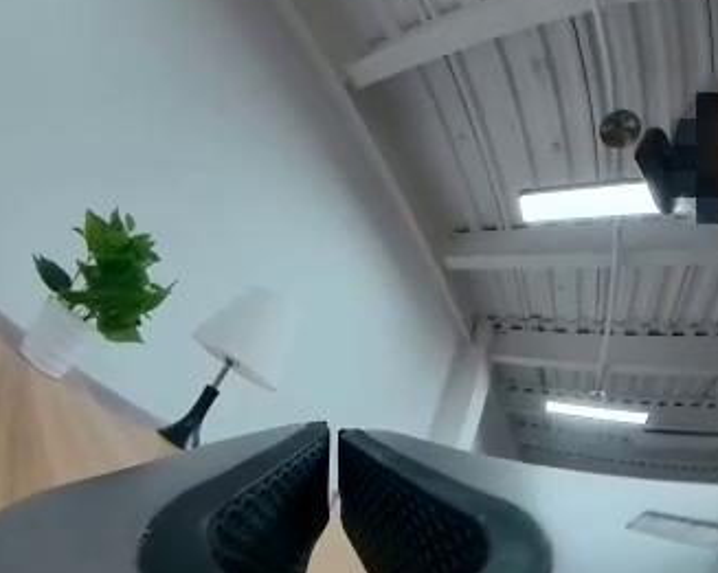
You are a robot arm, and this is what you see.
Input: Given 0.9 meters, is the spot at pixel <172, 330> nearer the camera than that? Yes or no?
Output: no
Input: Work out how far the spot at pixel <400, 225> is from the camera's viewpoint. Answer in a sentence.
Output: The range from the camera to the spot at pixel <400, 225> is 2.46 meters.
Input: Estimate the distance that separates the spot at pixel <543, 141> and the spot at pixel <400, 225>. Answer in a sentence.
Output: The distance from the spot at pixel <543, 141> to the spot at pixel <400, 225> is 1.16 meters.
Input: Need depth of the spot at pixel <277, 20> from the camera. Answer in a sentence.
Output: The scene depth at the spot at pixel <277, 20> is 1.47 meters.
